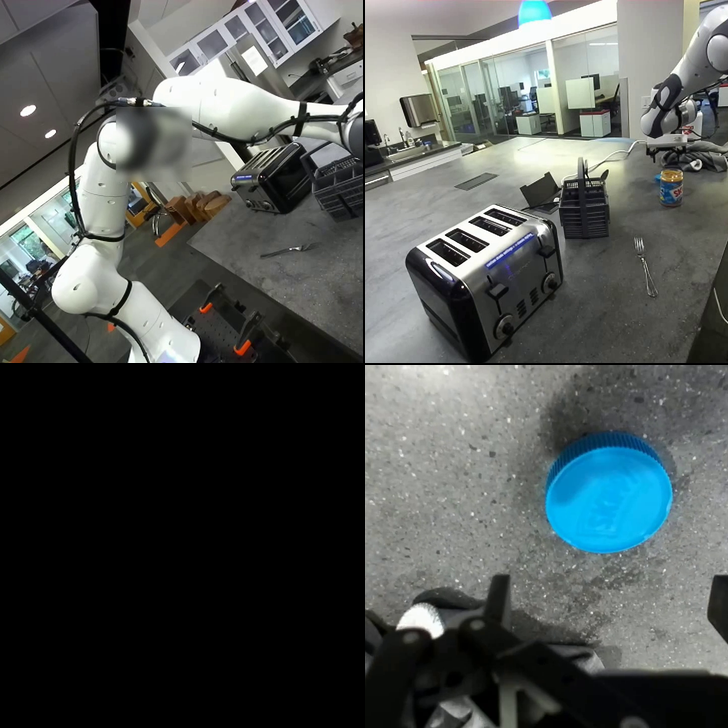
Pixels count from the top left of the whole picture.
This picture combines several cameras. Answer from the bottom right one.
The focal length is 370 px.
Grasp planning: width of the blue lid seen at (609,498)? Answer: 7.1 centimetres
From this vantage point, how far off is the blue lid seen at (609,498)? Answer: 20.9 centimetres
